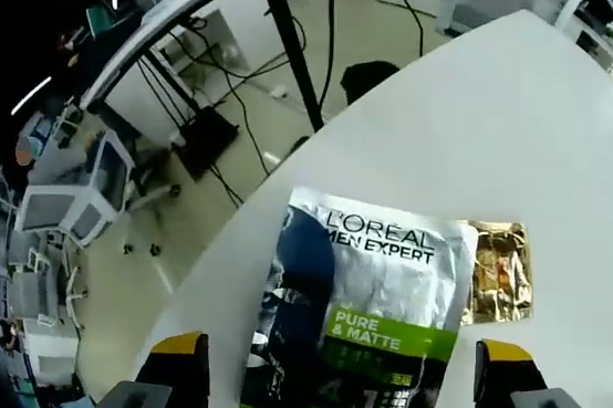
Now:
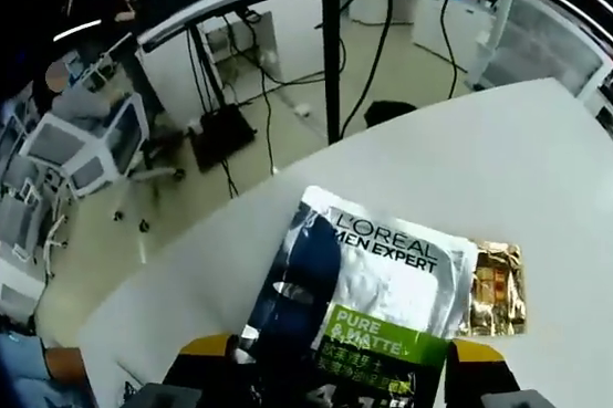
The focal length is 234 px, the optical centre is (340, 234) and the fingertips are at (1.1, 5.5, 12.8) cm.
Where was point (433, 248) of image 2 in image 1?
[428, 237]
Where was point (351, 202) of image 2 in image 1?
[339, 198]
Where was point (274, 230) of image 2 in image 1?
[269, 238]
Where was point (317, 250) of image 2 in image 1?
[309, 253]
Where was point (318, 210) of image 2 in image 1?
[306, 211]
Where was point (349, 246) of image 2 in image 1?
[341, 245]
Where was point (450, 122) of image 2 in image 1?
[429, 82]
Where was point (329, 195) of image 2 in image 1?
[316, 193]
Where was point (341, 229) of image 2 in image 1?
[331, 228]
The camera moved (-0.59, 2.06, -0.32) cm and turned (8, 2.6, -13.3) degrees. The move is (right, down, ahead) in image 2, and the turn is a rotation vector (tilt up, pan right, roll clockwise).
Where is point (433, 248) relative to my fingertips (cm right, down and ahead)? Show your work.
Match in image 1: (428, 237)
Lens distortion: small
Corrected for the turn = (428, 237) rotated by (-8, -2.6, 13.3) degrees = (411, 288)
Disparity in y = 288 - 248 = 40 px
Pixels from centre = 288 - 234 = 54 px
Depth = (focal length · move down - pixels from centre · move ahead) / disparity = (234 · 2.06 - 54 · (-0.32)) / 40 = (482.04 - (-17.28)) / 40 = 499.32 / 40 = 12.5 cm
Right of the camera ≈ 5.2 cm
Down from the camera ≈ 0.8 cm
From the fingertips = (right, down, depth) - fingertips = (5.2, 0.8, 12.5) - (1.1, 5.5, 12.8) = (4.1, -4.7, -0.3) cm
Between the fingers? no
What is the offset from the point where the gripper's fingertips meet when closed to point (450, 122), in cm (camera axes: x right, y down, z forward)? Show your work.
Match in image 1: (429, 82)
Lens distortion: too large to triangulate
Depth ≈ 18.9 cm
Right of the camera ≈ 10.6 cm
Down from the camera ≈ -10.8 cm
From the fingertips = (right, down, depth) - fingertips = (10.6, -10.8, 18.9) - (1.1, 5.5, 12.8) = (9.5, -16.3, 6.1) cm
Between the fingers? no
